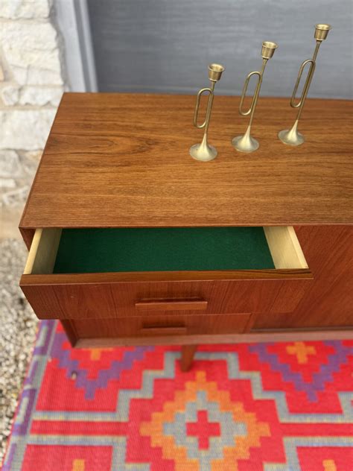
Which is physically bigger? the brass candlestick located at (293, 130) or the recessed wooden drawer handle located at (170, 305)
The brass candlestick
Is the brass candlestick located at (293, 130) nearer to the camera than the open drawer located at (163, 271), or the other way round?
The open drawer
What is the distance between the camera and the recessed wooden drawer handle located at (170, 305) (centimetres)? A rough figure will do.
About 81cm
